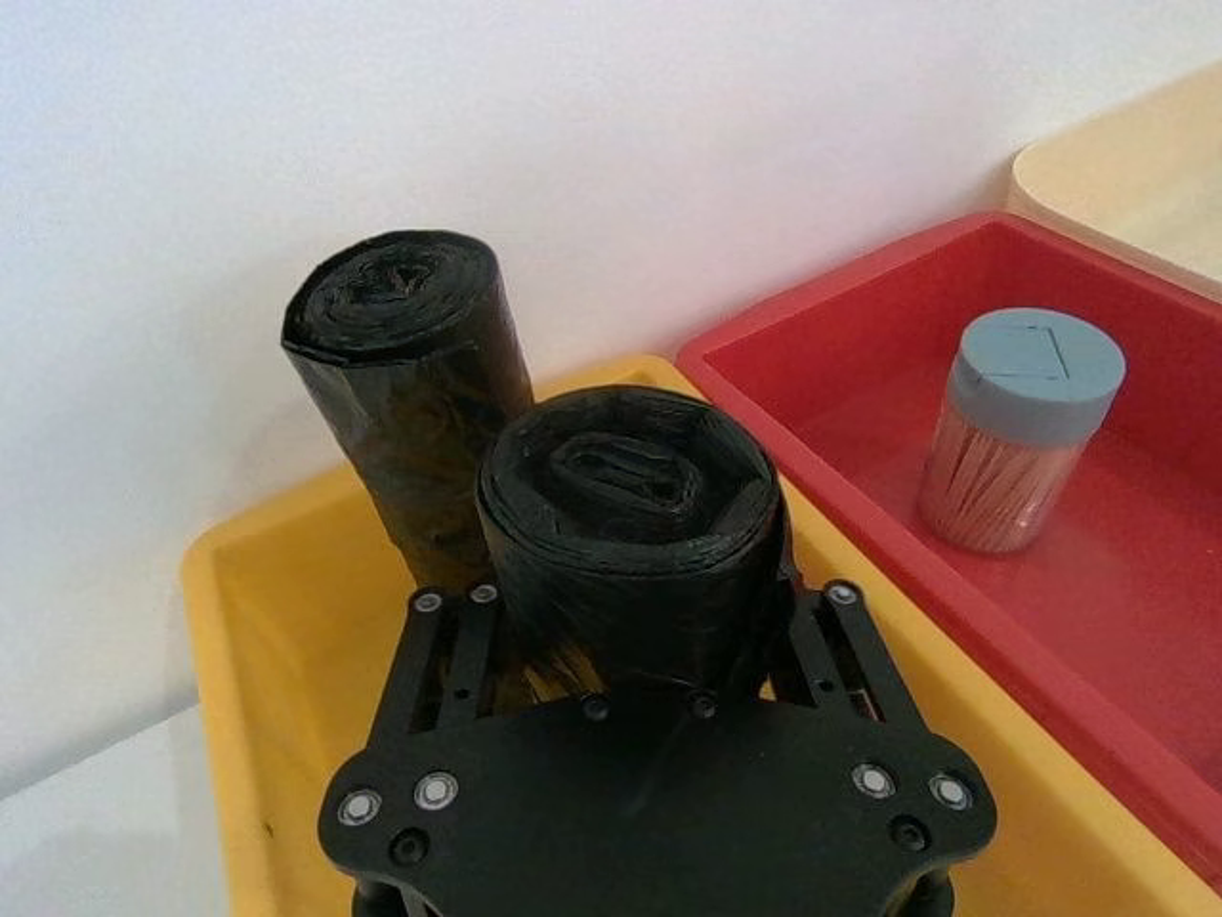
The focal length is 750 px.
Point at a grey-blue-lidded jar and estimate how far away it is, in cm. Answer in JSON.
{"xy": [1037, 373], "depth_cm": 24.7}
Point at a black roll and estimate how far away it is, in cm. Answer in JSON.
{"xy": [401, 342], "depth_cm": 14.5}
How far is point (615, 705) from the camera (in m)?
0.118
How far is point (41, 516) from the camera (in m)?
0.218
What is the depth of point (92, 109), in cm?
16.9
